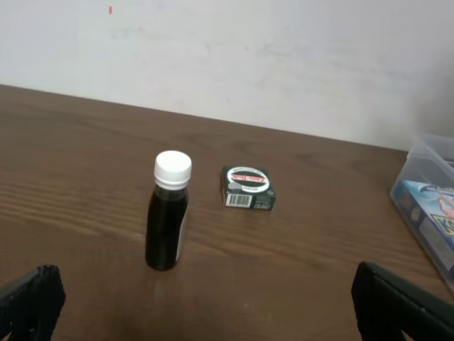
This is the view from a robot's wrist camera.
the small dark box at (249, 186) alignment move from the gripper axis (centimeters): 6.1 right, 11.4 down
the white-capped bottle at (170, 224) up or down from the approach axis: down
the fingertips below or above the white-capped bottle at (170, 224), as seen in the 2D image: below
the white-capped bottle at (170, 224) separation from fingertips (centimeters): 17.1
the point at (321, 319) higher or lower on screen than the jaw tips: lower
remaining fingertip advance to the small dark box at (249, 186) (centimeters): 26.8
